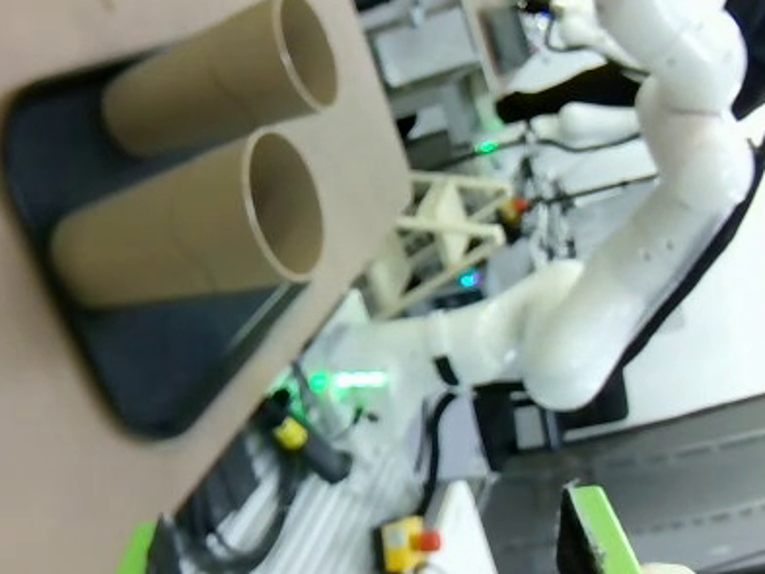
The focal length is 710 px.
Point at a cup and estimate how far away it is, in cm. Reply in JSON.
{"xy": [257, 71], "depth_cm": 42.6}
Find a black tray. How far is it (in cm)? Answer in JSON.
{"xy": [162, 358], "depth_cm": 50.9}
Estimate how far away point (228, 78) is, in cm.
43.7
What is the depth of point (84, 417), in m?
0.43
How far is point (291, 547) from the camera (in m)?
0.87
